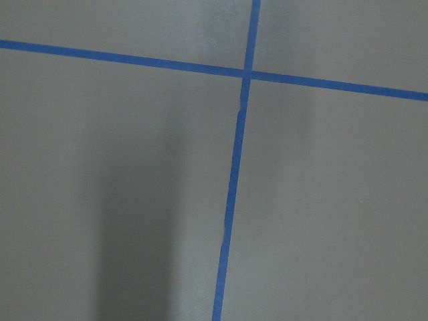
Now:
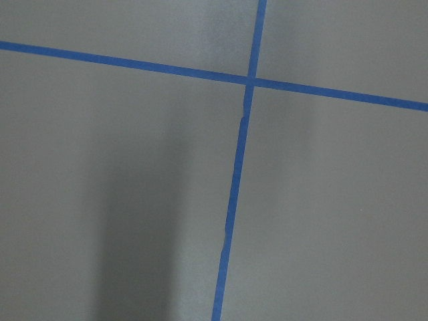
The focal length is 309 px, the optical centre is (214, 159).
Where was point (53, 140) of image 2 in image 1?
[50, 138]
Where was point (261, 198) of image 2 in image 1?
[260, 193]
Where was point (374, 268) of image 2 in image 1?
[375, 260]
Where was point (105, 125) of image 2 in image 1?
[102, 122]
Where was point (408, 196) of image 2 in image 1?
[409, 187]
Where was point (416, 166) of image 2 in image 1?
[416, 157]
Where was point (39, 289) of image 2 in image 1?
[40, 287]
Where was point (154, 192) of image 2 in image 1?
[153, 189]
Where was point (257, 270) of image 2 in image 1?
[257, 264]
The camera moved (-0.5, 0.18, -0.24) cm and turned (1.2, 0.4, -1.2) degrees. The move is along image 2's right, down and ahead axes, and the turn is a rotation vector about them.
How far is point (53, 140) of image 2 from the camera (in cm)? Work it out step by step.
Same point in image 1: (50, 138)
Lens distortion: small
With the camera's turn undone = (50, 138) rotated by (-1.2, -0.4, 1.2) degrees = (48, 141)
Shift in x = 48 - 53 = -5 px, too small to triangulate
Estimated depth: about 36.4 cm
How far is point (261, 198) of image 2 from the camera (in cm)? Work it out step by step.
Same point in image 1: (260, 193)
Lens distortion: small
With the camera's turn undone = (260, 193) rotated by (-1.2, -0.4, 1.2) degrees = (257, 200)
Shift in x = 257 - 261 = -4 px, too small to triangulate
Estimated depth: about 36.4 cm
